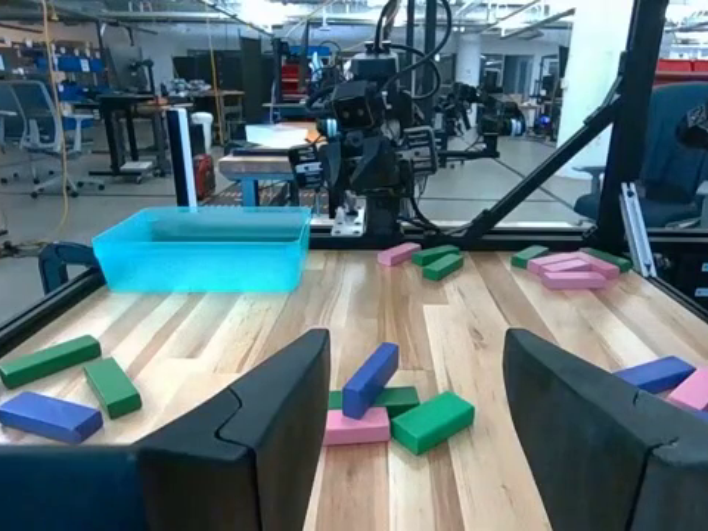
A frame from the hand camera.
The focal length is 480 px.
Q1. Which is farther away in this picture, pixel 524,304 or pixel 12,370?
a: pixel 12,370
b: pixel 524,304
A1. b: pixel 524,304

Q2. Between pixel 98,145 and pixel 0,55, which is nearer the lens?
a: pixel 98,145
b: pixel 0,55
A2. b: pixel 0,55

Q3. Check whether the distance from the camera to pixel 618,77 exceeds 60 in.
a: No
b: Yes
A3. a: No

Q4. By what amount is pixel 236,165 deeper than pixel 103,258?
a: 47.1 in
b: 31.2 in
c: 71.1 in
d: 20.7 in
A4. a: 47.1 in

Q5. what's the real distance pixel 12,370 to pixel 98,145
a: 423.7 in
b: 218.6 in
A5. b: 218.6 in

